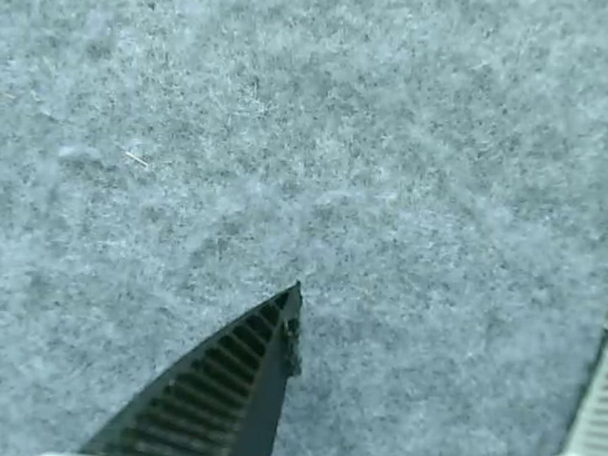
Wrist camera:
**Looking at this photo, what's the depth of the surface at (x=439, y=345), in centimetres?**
about 13.1 cm

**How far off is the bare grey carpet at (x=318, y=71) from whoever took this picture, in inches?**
about 5.4 in

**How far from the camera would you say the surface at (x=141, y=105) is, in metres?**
about 0.143 m

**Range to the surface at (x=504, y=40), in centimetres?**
about 13.2 cm

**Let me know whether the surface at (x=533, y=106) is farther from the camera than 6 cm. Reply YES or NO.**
YES

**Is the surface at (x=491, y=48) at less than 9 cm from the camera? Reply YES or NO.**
NO

